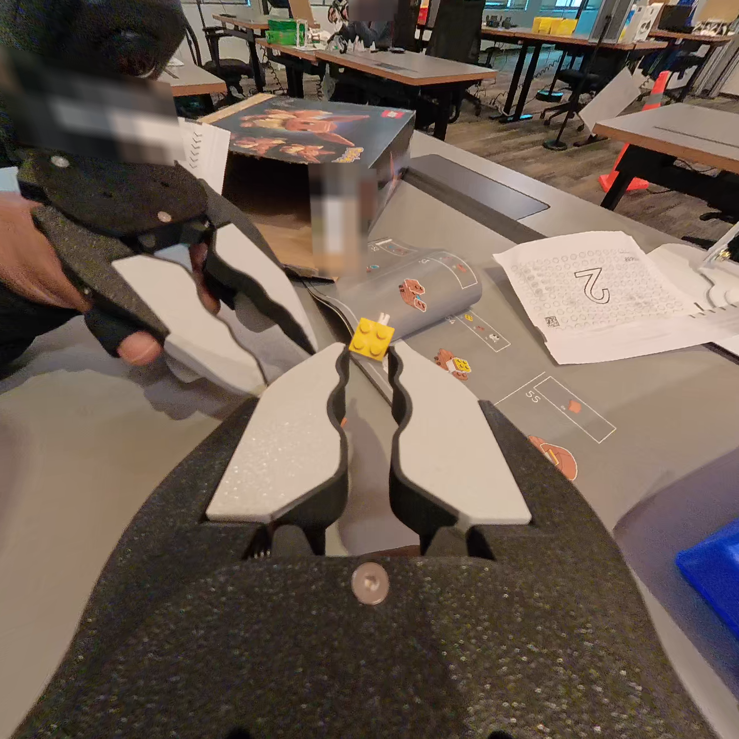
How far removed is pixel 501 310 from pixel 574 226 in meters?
0.23

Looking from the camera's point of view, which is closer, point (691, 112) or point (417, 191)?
point (417, 191)

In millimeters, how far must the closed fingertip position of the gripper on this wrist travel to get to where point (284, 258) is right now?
242

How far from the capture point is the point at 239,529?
0.199 feet

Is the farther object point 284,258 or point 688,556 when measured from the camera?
point 284,258

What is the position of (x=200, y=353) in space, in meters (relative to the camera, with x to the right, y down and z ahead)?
(-0.082, -0.008, 0.150)

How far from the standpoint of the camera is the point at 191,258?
0.19 m

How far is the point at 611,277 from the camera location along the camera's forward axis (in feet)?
1.02

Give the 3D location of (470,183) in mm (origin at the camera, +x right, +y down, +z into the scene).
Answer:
(161, -296, 493)

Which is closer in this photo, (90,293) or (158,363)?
(90,293)

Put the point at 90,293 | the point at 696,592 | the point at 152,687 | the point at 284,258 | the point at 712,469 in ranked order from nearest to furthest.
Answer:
the point at 152,687 → the point at 90,293 → the point at 696,592 → the point at 712,469 → the point at 284,258

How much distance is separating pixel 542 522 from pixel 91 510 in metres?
0.23

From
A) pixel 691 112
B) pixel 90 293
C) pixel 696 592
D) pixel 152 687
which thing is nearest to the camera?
pixel 152 687

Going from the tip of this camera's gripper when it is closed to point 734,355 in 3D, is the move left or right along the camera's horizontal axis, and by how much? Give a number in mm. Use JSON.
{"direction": "right", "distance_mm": 317}

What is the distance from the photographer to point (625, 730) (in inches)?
1.46

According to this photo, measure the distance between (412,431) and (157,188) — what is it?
18.6 cm

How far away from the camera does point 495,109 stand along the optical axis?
4.20 m

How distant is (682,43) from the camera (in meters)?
3.57

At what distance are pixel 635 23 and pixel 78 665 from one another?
4.72 metres

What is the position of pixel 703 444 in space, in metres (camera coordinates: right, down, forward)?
(0.231, 0.052, 0.214)

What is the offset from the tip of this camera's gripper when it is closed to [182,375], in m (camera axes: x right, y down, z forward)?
(-0.111, 0.013, 0.040)

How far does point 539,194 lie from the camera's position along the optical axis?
47.2 cm

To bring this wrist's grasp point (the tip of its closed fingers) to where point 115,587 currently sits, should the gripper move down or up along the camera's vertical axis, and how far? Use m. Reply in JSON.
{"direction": "down", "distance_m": 0.046}

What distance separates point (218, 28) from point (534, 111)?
12.872 ft

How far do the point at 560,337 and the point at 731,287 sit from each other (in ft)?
0.71

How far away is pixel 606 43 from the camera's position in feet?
8.77

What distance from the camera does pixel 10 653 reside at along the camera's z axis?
0.14 meters
